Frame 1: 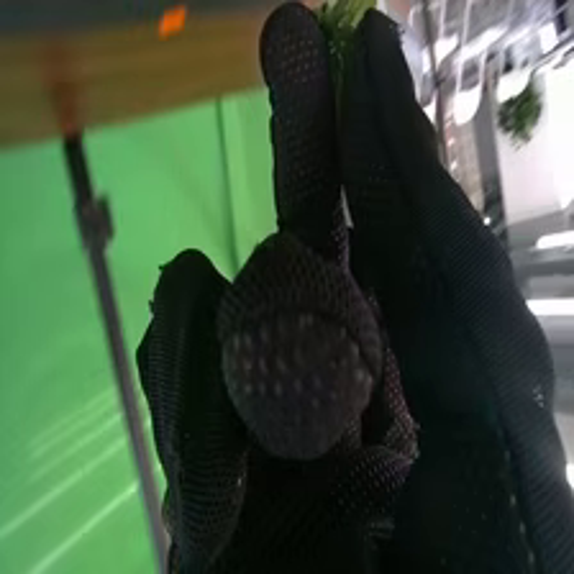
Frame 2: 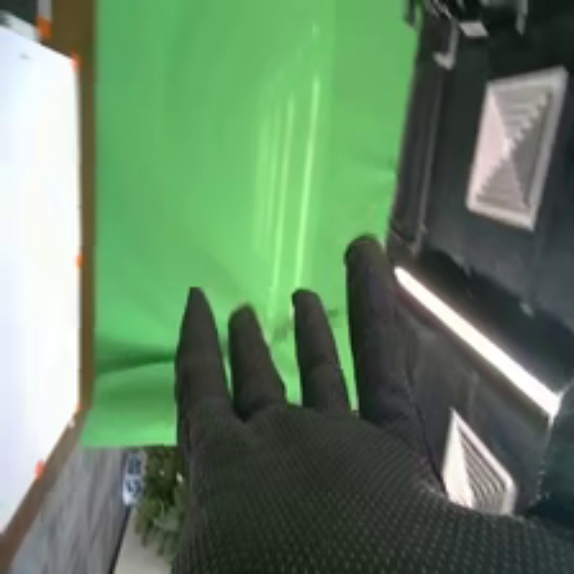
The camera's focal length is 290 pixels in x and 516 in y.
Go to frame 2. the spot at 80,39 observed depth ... 41.4 centimetres
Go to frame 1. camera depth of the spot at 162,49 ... 28.4 centimetres
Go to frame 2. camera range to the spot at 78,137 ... 42.2 centimetres
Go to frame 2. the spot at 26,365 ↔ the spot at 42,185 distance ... 12.3 centimetres
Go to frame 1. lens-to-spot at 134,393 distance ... 35.9 centimetres
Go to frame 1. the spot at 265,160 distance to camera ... 139.7 centimetres
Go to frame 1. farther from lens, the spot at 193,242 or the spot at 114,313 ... the spot at 193,242
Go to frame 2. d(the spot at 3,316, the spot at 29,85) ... 14.3 centimetres
